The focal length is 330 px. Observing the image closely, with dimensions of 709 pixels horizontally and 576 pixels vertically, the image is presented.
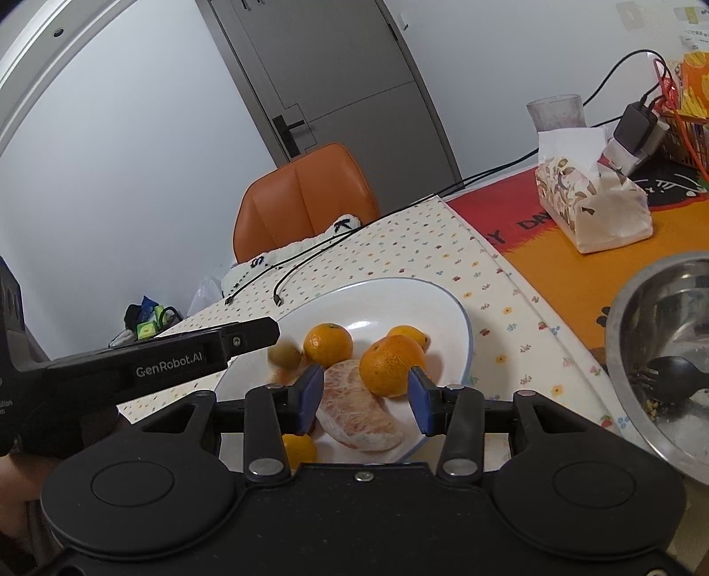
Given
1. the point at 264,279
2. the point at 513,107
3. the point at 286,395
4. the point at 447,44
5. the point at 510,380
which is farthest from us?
the point at 447,44

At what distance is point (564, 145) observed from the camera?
0.274 meters

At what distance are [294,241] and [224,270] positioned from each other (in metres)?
1.036

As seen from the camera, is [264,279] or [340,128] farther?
[340,128]

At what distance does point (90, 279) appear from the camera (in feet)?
5.465

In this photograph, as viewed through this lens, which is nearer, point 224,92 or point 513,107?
point 513,107

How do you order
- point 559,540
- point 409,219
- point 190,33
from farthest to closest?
point 190,33
point 409,219
point 559,540

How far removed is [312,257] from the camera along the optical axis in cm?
53.7

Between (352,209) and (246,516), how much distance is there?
0.806 meters

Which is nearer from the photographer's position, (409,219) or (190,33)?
(409,219)

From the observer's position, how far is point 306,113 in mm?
1473

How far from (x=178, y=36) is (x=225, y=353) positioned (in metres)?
1.972

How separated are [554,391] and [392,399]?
103 mm

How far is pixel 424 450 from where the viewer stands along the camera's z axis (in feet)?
0.560

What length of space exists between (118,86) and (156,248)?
103.7cm

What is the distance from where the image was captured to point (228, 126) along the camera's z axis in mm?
1455

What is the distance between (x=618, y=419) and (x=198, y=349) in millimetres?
205

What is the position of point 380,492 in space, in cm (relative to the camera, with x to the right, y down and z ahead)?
(0.3, 3.5, 5.1)

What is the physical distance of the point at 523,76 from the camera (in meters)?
0.724

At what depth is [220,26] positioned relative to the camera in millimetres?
1173

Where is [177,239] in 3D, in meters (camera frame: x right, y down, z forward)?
(-1.080, -0.310, 1.671)

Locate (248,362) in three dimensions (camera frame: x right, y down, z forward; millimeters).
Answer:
(-103, 61, 277)

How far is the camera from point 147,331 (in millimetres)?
1641
